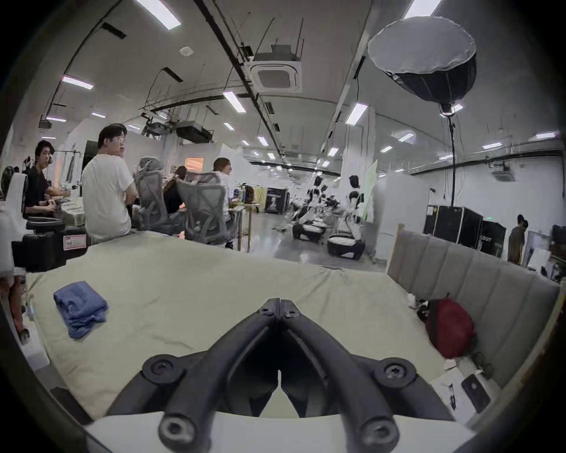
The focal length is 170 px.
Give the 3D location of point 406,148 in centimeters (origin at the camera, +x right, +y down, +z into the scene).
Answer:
(530.9, -336.3, 545.9)

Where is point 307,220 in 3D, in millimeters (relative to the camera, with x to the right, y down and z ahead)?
(577, -145, 4008)

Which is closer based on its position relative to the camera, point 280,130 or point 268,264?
point 268,264

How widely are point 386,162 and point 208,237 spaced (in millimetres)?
7115

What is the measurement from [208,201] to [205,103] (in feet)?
22.490

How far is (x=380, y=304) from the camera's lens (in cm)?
64.7

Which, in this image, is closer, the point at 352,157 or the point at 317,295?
the point at 317,295

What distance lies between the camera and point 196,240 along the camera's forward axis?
1494mm

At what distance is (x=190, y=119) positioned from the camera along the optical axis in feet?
18.534

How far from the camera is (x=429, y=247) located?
25.59 inches

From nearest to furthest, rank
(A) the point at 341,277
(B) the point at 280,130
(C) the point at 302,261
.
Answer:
1. (A) the point at 341,277
2. (C) the point at 302,261
3. (B) the point at 280,130

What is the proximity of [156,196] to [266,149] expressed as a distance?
7.200 m

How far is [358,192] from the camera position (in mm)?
2770

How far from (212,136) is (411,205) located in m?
7.814

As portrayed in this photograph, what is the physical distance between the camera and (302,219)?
12.995 ft

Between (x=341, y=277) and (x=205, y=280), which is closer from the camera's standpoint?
(x=205, y=280)

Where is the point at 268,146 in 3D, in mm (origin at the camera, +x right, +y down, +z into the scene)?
(-721, -3890, 7493)

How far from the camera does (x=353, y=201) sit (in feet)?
9.143

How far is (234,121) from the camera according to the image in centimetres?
642.7

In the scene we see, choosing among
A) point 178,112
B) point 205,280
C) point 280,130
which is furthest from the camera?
point 280,130

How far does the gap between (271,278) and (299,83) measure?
11.522 ft

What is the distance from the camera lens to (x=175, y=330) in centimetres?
35.6

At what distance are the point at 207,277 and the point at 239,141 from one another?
26.699ft
